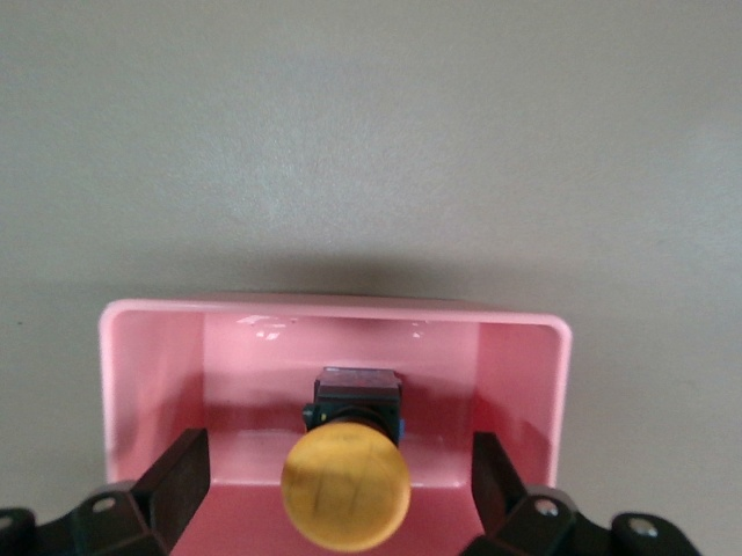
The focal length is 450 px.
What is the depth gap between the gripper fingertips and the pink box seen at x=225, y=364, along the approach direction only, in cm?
Looks like 4.5 centimetres.
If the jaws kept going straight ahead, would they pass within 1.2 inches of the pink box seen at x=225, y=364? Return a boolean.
false
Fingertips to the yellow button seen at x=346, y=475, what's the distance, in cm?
It measures 3.4 centimetres.
